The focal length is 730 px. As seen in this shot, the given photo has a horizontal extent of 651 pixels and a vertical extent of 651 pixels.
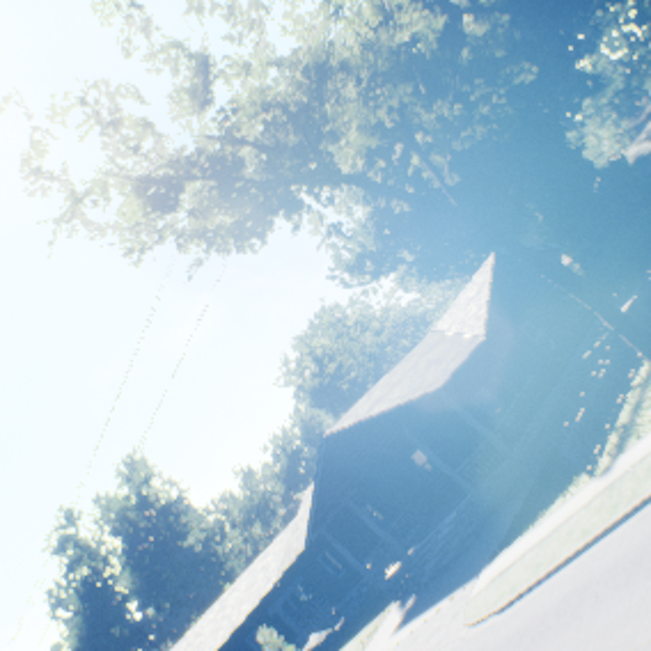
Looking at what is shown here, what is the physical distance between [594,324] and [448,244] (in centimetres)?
1813

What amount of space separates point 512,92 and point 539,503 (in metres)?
35.0

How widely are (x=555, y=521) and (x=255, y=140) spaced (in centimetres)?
1536

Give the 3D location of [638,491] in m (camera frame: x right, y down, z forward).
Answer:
(6.27, 3.26, 14.88)

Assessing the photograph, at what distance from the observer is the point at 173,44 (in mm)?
17551

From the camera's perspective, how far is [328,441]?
30.3m

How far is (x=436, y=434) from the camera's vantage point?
33632 millimetres

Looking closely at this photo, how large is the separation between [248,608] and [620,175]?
37.6m

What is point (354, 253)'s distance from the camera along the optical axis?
169 ft

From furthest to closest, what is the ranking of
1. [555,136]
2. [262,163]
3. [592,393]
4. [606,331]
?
[555,136]
[606,331]
[262,163]
[592,393]

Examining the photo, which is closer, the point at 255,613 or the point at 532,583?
the point at 532,583

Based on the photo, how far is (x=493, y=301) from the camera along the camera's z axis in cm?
3235

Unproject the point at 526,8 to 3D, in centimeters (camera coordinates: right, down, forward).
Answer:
(1397, -2223, 4992)

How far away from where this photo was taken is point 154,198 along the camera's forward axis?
75.8 feet

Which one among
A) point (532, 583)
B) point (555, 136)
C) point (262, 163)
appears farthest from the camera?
point (555, 136)

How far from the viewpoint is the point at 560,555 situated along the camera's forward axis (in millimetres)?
16247

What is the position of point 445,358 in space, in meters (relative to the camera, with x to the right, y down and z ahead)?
(4.81, 1.22, 29.37)

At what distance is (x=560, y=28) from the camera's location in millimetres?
48315

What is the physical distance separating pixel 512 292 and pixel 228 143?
17797mm

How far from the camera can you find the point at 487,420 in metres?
31.9

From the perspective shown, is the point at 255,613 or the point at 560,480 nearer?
the point at 560,480

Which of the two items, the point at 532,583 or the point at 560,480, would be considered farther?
the point at 560,480

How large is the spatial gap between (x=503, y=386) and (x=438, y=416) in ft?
12.0
